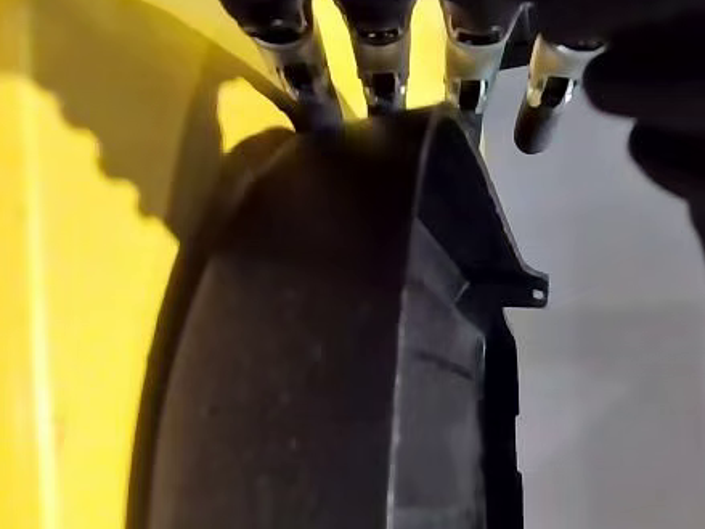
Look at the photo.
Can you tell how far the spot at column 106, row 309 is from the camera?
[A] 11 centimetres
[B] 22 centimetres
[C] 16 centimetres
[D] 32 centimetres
[A]
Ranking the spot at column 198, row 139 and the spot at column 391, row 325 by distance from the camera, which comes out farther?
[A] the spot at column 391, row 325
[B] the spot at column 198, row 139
[B]
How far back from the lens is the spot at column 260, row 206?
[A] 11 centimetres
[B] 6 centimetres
[A]
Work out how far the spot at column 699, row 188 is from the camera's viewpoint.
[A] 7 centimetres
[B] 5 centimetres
[A]
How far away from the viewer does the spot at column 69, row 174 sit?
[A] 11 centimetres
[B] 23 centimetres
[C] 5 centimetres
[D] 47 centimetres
[A]
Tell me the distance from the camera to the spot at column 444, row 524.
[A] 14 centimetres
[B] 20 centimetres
[A]
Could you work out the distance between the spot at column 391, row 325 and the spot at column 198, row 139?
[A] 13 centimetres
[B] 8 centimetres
[B]
